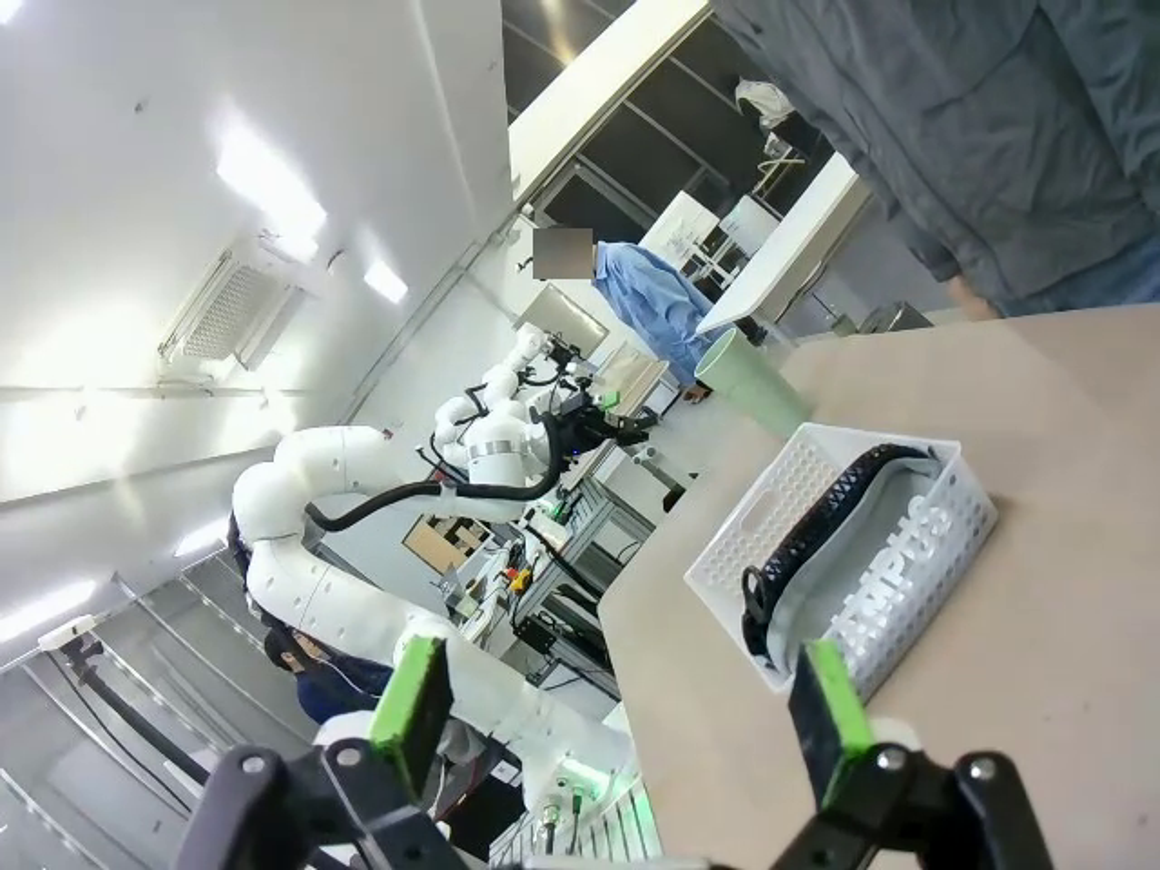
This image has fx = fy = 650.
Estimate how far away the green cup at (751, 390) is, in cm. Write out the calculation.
True size ≈ 7.2 cm
Edges: (736, 406), (773, 369)
Size in the image = √((773 - 736)² + (406 - 369)²) = 52 px
Depth = focal length × true size / size in the image = 650 × 7.2 / 52 = 90.0 cm
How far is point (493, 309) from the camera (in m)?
5.48
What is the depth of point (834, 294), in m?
3.10
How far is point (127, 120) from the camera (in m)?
1.40
